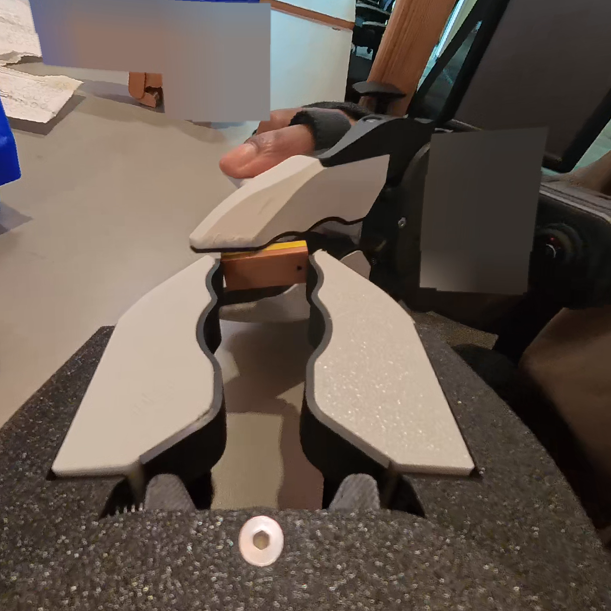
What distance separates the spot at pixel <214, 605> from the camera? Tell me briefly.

That's 4.5 cm.

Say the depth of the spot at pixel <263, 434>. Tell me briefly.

18.1 cm, roughly.

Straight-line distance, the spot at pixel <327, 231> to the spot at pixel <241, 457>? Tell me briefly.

Roughly 11.5 cm.

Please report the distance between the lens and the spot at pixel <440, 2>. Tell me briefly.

About 129.8 cm.

